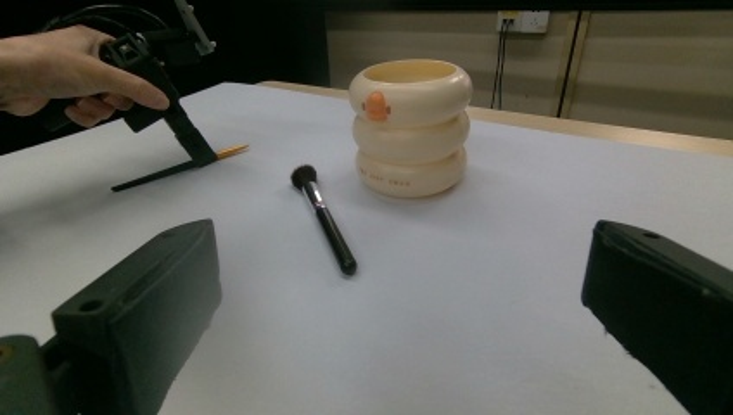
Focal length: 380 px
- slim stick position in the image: (x=180, y=168)
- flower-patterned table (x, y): Not visible
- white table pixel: (x=484, y=286)
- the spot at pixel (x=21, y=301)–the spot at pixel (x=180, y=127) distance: 7.4 in
